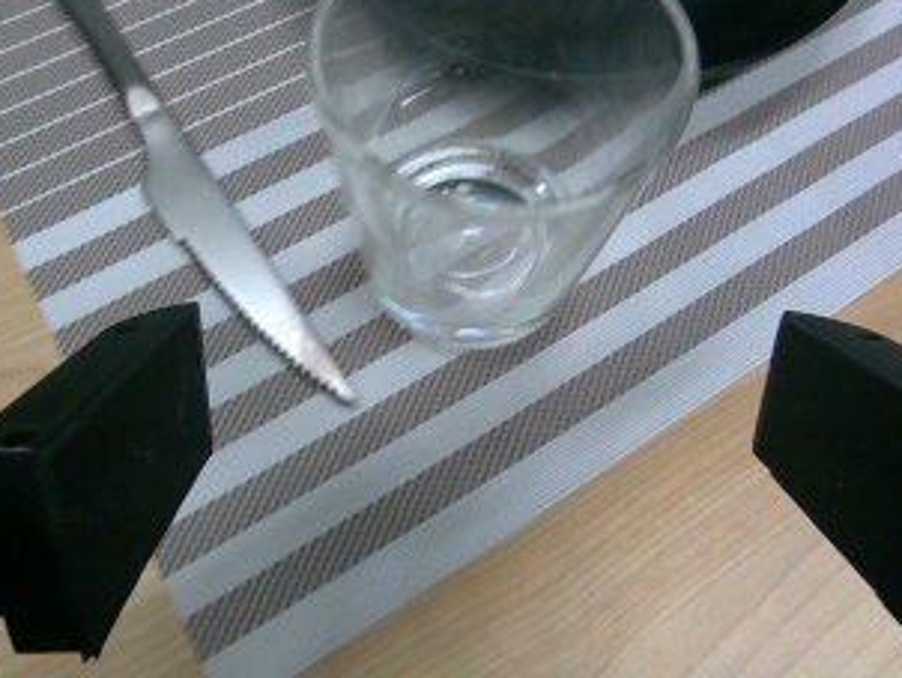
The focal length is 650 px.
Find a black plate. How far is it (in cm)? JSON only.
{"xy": [760, 1], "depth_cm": 21.6}
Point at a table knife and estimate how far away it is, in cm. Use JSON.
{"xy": [195, 213], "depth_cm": 20.1}
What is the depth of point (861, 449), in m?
0.078
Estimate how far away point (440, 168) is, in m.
0.209
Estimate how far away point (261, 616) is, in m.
0.164
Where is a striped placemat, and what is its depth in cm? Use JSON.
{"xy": [628, 303], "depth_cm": 19.4}
